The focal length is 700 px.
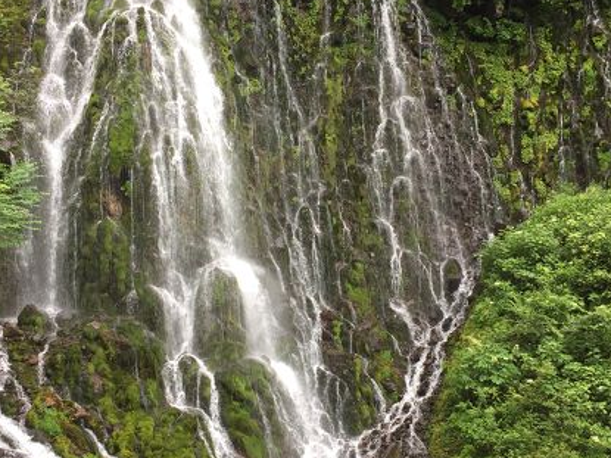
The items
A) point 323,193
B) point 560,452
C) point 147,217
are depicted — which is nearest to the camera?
point 560,452

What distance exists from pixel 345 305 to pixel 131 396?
16.5ft

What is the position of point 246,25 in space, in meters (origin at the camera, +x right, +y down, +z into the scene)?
(-1.40, -4.83, 16.63)

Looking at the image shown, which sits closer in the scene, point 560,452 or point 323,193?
point 560,452

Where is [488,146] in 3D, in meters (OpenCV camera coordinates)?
(4.69, -2.12, 17.87)

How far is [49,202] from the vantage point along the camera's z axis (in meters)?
13.1

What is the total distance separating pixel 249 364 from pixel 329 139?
6050 mm

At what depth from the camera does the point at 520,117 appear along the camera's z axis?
18326 mm

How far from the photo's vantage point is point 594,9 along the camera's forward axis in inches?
781

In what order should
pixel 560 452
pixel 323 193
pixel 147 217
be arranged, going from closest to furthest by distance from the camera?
pixel 560 452, pixel 147 217, pixel 323 193

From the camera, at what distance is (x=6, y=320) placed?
12064mm

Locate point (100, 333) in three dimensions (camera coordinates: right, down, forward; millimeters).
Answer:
(-3460, 1769, 11787)

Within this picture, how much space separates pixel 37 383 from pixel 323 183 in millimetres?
7495

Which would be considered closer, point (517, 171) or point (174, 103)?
point (174, 103)

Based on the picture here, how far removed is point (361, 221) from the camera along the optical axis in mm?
15718

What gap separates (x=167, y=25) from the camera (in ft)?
50.1

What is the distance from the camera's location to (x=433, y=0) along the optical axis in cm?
1895

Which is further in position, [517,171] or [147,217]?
[517,171]

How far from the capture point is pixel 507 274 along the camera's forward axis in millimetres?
14715

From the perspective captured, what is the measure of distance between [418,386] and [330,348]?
1949 millimetres

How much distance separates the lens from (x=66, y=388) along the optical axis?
36.7ft

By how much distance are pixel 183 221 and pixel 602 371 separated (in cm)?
809

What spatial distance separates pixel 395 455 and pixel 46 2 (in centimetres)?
1174
